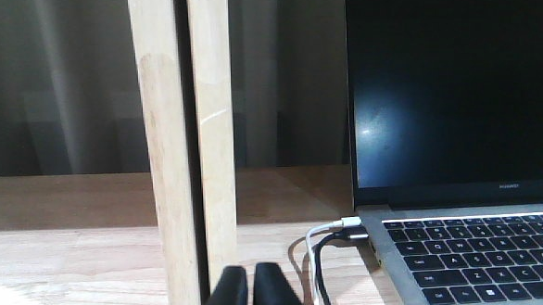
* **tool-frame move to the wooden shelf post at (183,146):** 1.3 in to the left, 0.2 in up, 4.8 in forward.
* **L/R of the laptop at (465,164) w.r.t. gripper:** Right.
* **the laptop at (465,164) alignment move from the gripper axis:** 8.5 in to the right, 3.1 in down.
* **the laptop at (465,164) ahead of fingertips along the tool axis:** 12.7 in.
